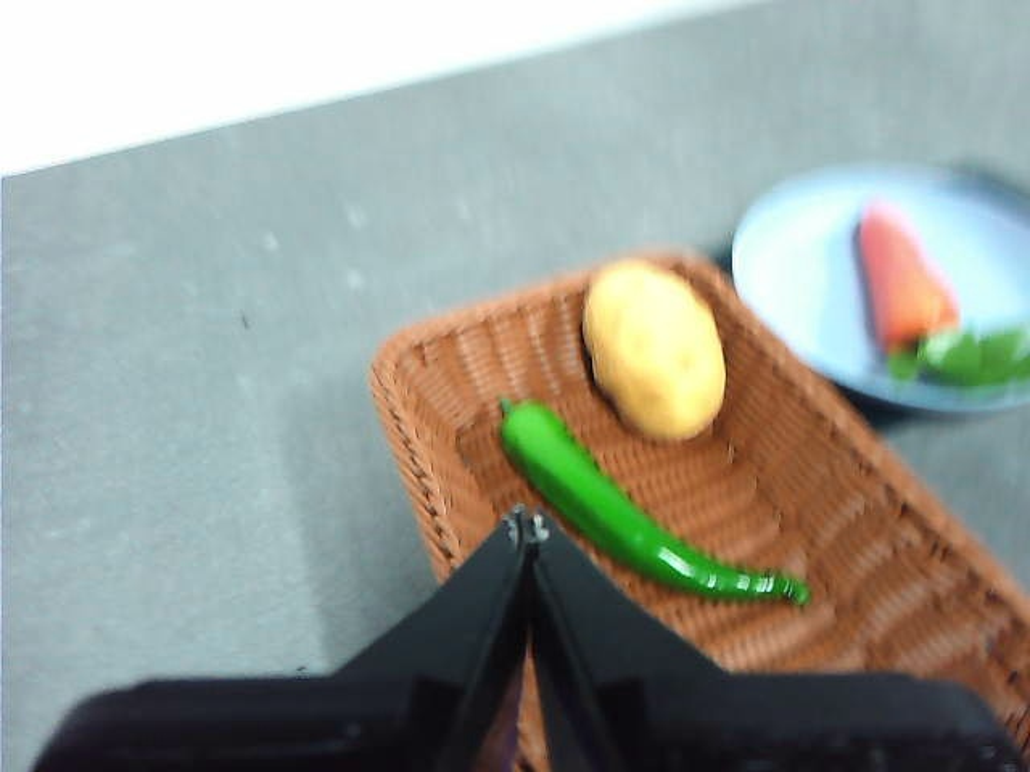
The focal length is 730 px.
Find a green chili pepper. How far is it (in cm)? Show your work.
Position in the image: (541, 446)
Endpoints: (501, 429), (750, 598)
Apparent size = sqrt((750 - 501)^2 + (598 - 429)^2) = 301 px
Real size: about 13.9 cm
Distance = focal length * real size / apparent size = 730 * 13.9 / 301 = 33.7 cm
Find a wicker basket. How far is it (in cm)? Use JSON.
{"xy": [789, 486], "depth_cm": 34.9}
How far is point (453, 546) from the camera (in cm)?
29.6
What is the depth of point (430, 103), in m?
0.674
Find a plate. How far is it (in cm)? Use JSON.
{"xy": [799, 277], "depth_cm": 47.9}
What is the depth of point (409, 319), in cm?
48.3
